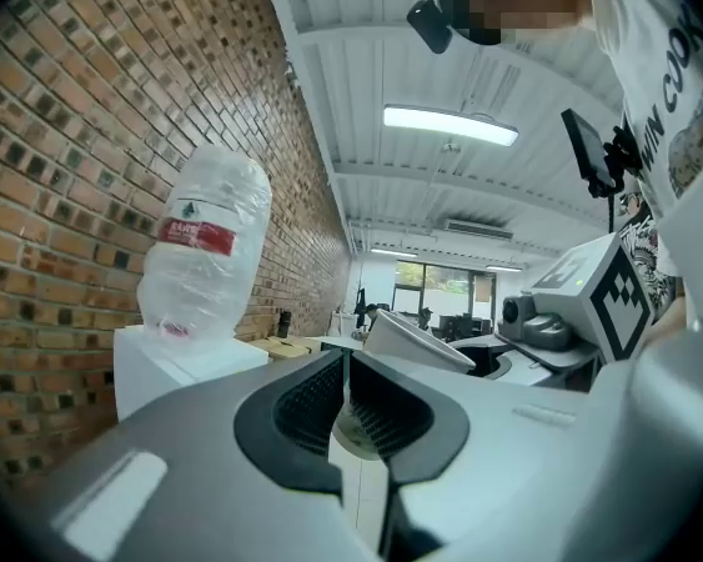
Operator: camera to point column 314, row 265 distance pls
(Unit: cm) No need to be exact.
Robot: Around 207cm.
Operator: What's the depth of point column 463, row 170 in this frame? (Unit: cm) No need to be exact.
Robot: Around 205cm.
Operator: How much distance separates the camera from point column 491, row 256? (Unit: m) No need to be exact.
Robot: Around 4.21m.
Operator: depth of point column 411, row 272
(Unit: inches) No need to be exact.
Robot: Around 176in.
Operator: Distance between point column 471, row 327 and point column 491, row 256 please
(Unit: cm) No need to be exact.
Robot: Around 190cm.
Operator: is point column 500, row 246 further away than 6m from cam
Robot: No.
